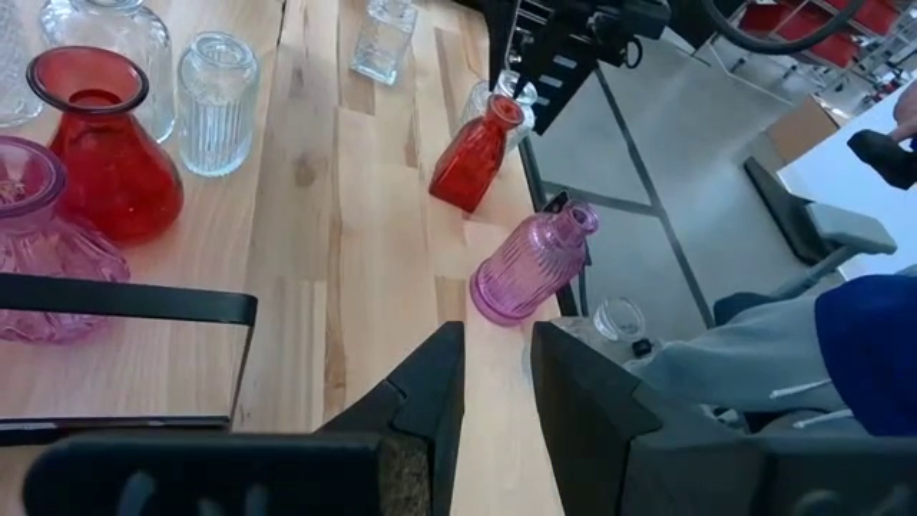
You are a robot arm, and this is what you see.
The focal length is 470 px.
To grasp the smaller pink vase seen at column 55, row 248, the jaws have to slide left.
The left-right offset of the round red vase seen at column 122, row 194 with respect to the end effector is 19.5 centimeters left.
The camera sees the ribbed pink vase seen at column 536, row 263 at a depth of 36.2 centimeters.
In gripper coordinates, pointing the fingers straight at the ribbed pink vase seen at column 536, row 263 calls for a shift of 4.7 centimeters right and 6.9 centimeters down.
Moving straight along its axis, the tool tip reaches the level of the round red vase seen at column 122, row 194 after 15.0 centimeters.
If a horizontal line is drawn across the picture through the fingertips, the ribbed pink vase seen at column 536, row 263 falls above it.
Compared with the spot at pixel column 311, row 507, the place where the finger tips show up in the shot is higher.
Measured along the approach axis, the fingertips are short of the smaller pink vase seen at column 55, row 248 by 8.3 centimeters.
